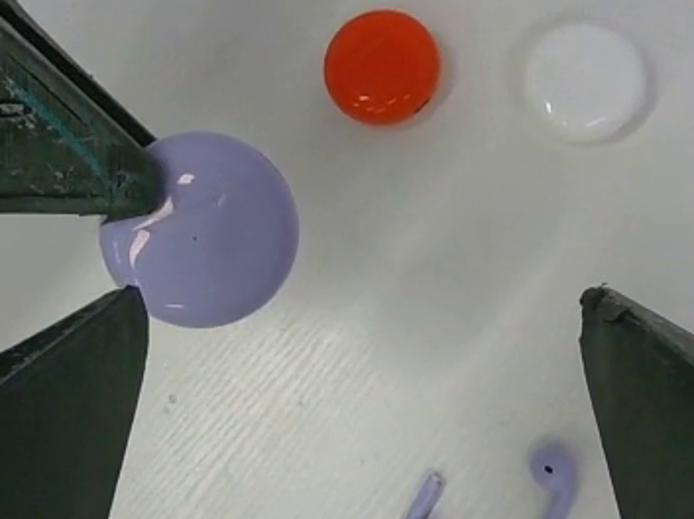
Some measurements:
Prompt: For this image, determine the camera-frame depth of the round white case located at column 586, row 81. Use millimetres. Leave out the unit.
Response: 294

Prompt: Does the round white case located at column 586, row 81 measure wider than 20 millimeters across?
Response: Yep

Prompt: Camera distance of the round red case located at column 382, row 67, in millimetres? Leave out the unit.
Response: 314

